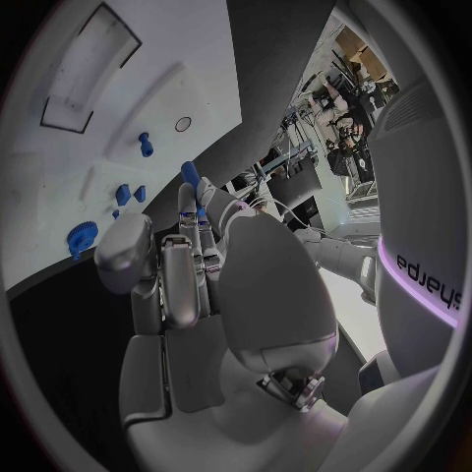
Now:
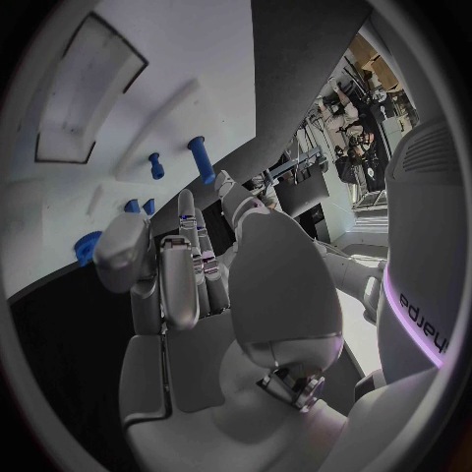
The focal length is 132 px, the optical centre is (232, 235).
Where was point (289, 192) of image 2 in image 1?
[282, 186]
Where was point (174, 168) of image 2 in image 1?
[163, 150]
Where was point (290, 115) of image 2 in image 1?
[275, 100]
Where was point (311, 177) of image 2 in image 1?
[303, 170]
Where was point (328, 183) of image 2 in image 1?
[321, 176]
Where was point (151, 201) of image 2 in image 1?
[142, 188]
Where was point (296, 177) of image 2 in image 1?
[288, 171]
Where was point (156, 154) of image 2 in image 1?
[146, 134]
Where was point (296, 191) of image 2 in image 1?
[288, 185]
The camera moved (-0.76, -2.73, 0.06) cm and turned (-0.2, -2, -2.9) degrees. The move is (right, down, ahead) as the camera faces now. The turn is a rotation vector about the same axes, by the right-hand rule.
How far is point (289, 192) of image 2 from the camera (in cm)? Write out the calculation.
Match in image 1: (282, 186)
Lens distortion: too large to triangulate
Estimated depth ≈ 133.6 cm
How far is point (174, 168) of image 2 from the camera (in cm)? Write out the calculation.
Match in image 1: (163, 150)
Lens distortion: too large to triangulate
Estimated depth ≈ 16.3 cm
